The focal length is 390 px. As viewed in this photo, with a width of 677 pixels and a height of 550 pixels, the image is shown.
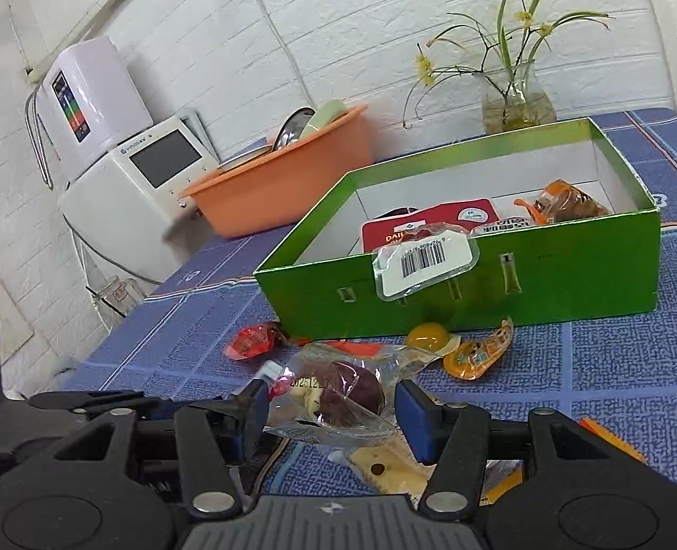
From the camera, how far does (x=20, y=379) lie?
0.81m

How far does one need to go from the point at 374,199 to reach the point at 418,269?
0.813 feet

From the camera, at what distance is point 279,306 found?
12.02 inches

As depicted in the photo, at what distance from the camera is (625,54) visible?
43.0 cm

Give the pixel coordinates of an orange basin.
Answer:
(290, 183)

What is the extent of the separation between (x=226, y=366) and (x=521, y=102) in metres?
0.49

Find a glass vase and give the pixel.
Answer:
(518,102)

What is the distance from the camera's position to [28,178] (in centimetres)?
88.3

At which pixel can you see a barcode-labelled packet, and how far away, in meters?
[425, 262], 0.215 meters

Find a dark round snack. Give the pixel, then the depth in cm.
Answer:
[337,396], 13.2 cm

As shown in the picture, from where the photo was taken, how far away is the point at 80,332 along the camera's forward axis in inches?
39.41

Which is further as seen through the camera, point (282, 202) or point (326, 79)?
point (326, 79)

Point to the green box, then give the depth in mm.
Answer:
[571,284], 199 mm

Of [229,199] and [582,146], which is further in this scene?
[229,199]

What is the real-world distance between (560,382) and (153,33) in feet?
3.36

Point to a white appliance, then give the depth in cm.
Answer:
(129, 183), 72.4 cm

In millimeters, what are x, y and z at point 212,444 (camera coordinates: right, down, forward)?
(-26, 34, 73)

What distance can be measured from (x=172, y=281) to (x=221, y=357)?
342 mm

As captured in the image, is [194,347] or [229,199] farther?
[229,199]

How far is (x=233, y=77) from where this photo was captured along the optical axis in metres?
0.76

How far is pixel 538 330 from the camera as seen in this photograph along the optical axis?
0.22m

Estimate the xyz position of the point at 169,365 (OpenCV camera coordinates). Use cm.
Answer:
(-17.9, 9.5, 38.5)

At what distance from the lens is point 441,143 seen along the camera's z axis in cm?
67.7
